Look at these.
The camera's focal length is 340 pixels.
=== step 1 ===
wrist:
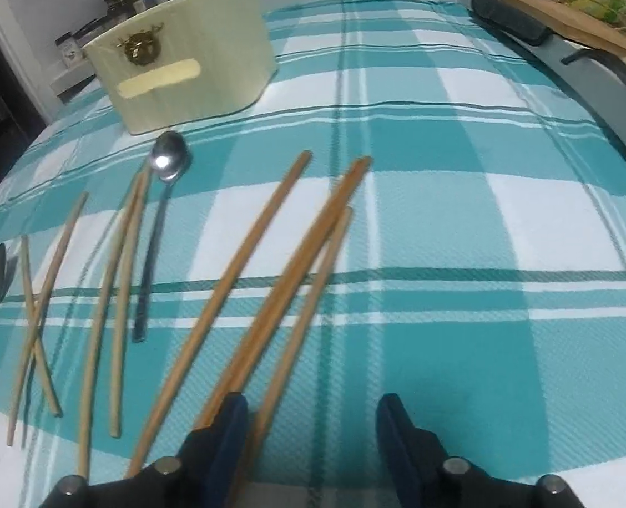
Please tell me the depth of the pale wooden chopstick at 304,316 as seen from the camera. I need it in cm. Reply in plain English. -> It's about 15.3 centimeters away.
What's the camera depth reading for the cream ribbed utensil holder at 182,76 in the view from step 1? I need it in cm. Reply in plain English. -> 26.5 centimeters or so.
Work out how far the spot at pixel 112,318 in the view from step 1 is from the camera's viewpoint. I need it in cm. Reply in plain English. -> It's about 17.3 centimeters away.
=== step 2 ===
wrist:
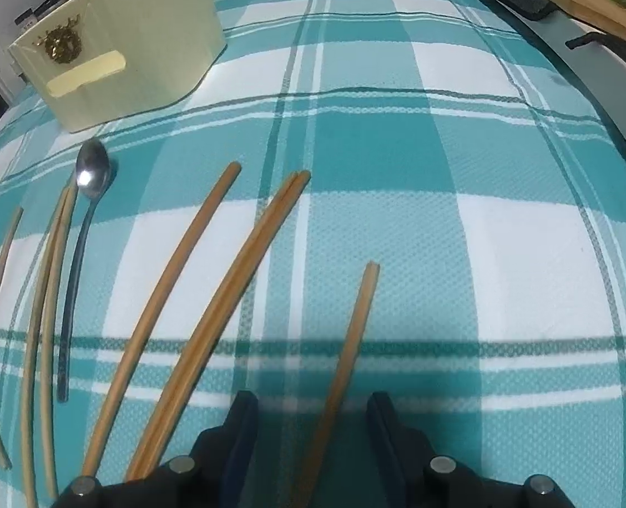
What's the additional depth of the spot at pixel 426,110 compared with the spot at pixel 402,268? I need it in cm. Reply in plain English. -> That's about 5.3 centimeters.
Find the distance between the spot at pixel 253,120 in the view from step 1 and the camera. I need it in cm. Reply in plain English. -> Looks like 27.8 centimeters.
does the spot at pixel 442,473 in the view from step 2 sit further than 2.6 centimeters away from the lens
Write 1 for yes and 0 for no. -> 1
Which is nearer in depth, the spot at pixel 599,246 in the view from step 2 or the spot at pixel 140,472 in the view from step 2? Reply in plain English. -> The spot at pixel 140,472 in the view from step 2, I think.
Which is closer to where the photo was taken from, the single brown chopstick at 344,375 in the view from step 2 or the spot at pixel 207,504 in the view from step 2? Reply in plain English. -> It looks like the spot at pixel 207,504 in the view from step 2 is nearer.
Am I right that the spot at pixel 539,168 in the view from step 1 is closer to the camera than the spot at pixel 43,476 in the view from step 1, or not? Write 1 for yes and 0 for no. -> 0
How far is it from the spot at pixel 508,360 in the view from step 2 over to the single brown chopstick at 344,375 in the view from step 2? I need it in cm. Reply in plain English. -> Best guess: 6.7 centimeters.
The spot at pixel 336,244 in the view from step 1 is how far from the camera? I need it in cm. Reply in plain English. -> Roughly 17.6 centimeters.
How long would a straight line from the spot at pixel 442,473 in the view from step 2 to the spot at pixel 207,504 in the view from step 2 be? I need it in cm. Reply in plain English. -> 5.5 centimeters or so.
